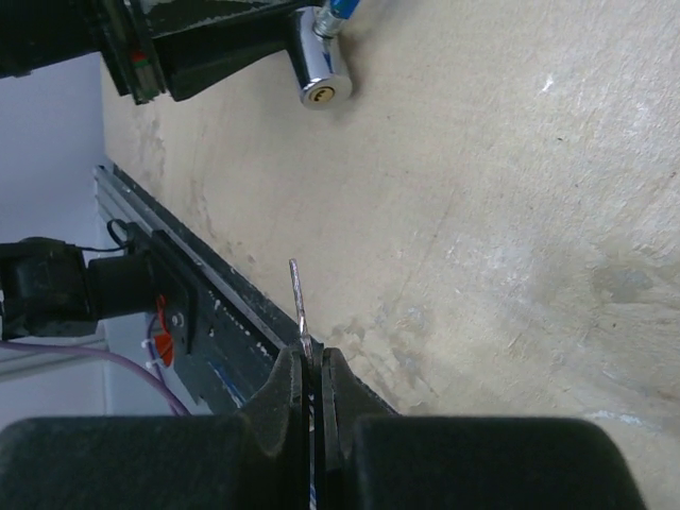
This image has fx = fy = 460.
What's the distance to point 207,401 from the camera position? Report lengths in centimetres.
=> 42.2 centimetres.
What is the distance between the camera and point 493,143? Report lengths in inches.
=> 6.6 inches.
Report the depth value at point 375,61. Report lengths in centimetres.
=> 20.7 centimetres.
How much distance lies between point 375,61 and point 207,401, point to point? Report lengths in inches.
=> 13.4 inches.
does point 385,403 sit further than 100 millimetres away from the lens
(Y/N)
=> Y.
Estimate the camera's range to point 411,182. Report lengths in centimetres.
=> 20.0 centimetres.
